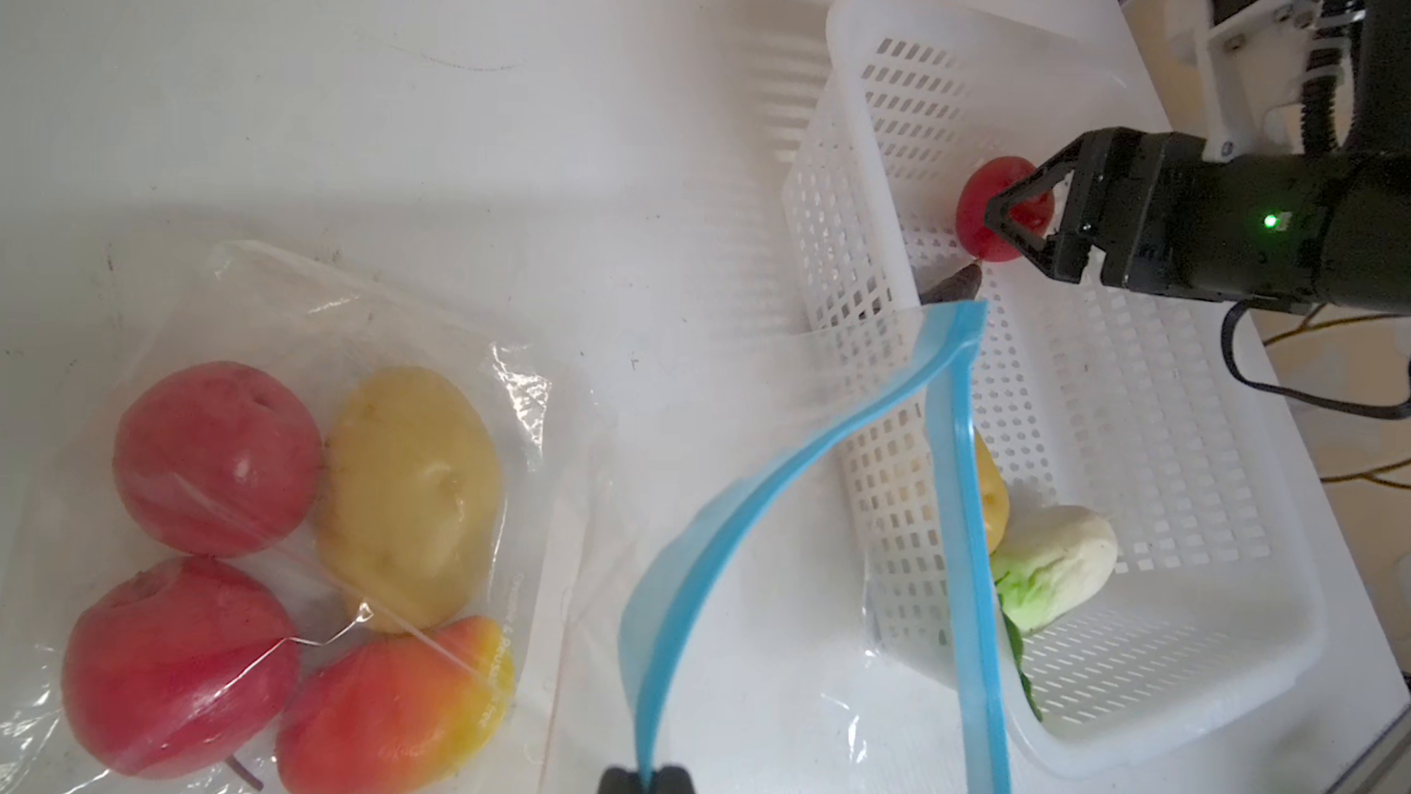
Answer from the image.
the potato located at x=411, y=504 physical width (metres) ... 0.061
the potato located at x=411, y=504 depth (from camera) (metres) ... 0.224
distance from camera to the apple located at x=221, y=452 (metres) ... 0.203
